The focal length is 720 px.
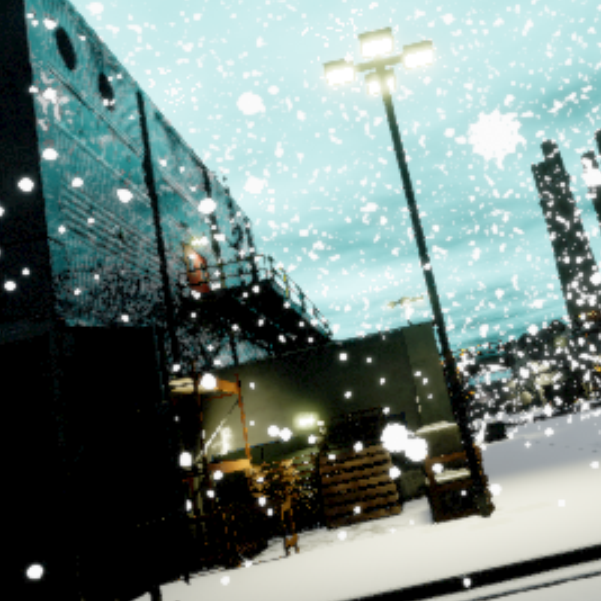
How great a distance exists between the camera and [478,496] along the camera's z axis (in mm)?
13785

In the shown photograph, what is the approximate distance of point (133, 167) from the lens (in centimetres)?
2391

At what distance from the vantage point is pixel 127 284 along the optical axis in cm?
2085

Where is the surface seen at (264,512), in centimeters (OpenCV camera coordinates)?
(-89, 595, 2130)

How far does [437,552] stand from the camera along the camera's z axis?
11.3 meters

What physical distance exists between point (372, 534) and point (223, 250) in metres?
19.0

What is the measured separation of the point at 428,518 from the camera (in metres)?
16.7

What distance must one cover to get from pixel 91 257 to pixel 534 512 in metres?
12.1

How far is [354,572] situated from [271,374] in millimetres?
12026

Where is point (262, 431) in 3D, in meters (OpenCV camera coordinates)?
(-1.05, 3.95, 22.89)

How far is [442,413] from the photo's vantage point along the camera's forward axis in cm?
2185

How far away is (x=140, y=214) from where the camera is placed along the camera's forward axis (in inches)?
914

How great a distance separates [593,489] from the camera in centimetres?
1405

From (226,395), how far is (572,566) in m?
14.7

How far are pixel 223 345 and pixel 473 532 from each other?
62.6ft

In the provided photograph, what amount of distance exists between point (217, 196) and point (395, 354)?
621 inches

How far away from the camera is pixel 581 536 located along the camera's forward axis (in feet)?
32.4

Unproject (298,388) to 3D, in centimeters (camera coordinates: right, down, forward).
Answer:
(5, 267, 2291)
